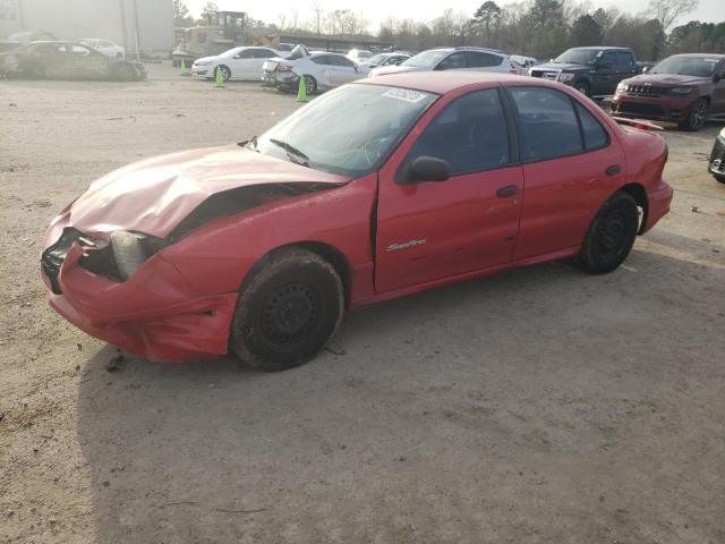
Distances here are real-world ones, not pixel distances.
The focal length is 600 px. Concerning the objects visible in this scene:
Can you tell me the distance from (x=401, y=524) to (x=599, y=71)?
18.4 metres

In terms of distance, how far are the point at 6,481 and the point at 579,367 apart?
311 cm

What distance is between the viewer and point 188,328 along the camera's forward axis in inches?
124

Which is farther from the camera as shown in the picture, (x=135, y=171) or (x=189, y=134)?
(x=189, y=134)

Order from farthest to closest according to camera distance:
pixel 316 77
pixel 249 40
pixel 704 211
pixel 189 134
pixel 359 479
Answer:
pixel 249 40 > pixel 316 77 > pixel 189 134 > pixel 704 211 > pixel 359 479

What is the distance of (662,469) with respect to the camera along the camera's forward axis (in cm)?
284

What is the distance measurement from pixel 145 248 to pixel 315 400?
1.21 meters

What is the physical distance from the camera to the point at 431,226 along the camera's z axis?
3818mm

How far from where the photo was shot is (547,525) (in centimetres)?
249

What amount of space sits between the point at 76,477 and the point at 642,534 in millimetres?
2420

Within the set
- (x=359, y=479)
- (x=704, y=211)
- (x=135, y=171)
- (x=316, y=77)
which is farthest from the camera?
(x=316, y=77)

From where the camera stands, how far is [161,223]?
3135mm

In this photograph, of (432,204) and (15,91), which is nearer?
(432,204)

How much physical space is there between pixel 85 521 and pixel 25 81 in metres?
22.9

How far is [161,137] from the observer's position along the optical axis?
1088 cm

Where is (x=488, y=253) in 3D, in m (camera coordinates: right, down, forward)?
(0.89, -0.13, 4.25)

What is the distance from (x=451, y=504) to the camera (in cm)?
257

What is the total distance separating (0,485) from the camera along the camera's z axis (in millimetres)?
2578

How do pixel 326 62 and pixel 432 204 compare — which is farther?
pixel 326 62

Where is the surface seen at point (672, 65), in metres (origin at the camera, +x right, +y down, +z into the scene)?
(7.70, -5.14, 14.94)

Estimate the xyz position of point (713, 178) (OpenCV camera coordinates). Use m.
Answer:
(5.44, -1.45, 9.32)

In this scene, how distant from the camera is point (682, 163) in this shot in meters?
10.4

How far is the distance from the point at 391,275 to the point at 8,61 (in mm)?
22278
